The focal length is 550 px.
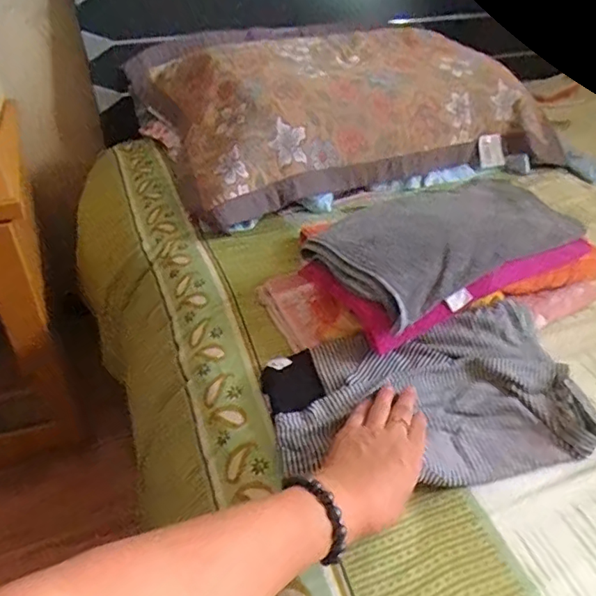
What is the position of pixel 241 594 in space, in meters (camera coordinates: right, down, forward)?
(-0.035, 0.183, 0.337)

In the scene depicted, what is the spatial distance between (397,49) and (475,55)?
0.473 feet

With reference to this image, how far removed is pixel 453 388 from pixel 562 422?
0.349 ft

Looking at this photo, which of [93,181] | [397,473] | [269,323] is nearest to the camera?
[397,473]

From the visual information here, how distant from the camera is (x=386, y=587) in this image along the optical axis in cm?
44.0

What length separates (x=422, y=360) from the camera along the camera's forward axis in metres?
0.587

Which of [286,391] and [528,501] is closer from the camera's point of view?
[528,501]

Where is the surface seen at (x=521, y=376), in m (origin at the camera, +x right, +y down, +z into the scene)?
(0.235, 0.083, 0.574)

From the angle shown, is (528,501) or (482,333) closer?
(528,501)

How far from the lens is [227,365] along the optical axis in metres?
0.626

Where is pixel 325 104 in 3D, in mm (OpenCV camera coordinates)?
(42, -297, 834)

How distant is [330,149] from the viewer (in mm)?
837

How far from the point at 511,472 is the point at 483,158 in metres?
0.639

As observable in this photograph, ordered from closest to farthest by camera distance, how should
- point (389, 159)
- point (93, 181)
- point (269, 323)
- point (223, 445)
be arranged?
point (223, 445), point (269, 323), point (389, 159), point (93, 181)

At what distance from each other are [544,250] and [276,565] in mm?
474

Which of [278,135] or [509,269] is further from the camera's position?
[278,135]

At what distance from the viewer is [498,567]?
0.450 meters

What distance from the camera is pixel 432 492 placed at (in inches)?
19.68

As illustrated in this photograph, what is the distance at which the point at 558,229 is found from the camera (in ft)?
2.191

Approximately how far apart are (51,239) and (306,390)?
0.780m

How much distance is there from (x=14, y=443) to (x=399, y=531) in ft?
2.831

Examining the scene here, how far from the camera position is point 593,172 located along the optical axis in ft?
3.266

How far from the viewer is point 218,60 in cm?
90.3
